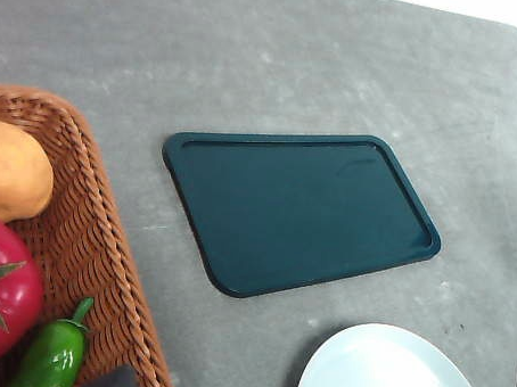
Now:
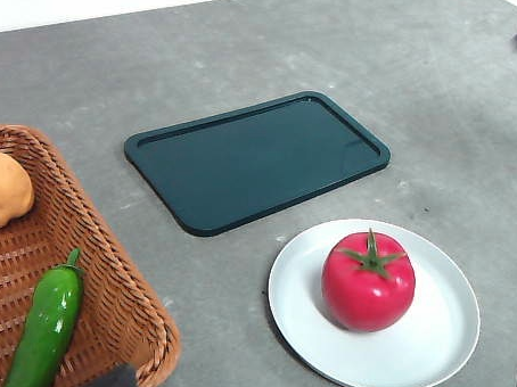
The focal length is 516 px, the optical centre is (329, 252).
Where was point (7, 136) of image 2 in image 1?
[39, 107]
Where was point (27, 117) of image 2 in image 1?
[56, 59]
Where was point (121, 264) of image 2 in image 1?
[148, 355]
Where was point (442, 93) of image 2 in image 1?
[497, 182]
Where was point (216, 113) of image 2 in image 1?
[274, 129]
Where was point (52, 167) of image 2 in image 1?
[88, 176]
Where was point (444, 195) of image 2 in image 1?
[481, 311]
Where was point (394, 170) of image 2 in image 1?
[439, 264]
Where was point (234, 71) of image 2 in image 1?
[301, 79]
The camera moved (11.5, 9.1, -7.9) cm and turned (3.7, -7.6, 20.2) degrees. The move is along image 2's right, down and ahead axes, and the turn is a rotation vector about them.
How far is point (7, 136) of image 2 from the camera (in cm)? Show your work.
In image 1: (39, 107)
Lens distortion: small
Without the rotation = (39, 107) rotated by (-3.7, 7.6, -20.2) degrees = (101, 239)
Shift in y = 239 − 136 = 103 px
Pixels from centre = 239 − 252 = -13 px
Depth = (focal length × move down − pixels from centre × move ahead) / shift = (516 × 9.1 − (-13) × (-7.9)) / 103 = (4695.6 − 102.7) / 103 = 4592.9 / 103 = 44.6 cm
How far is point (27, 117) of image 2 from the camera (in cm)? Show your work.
In image 1: (56, 59)
Lens distortion: small
Without the rotation = (56, 59) rotated by (-3.7, 7.6, -20.2) degrees = (101, 192)
Shift in y = 192 − 117 = 75 px
Pixels from centre = 192 − 252 = -60 px
Depth = (focal length × move down − pixels from centre × move ahead) / shift = (516 × 9.1 − (-60) × (-7.9)) / 75 = (4695.6 − 474) / 75 = 4221.6 / 75 = 56.3 cm
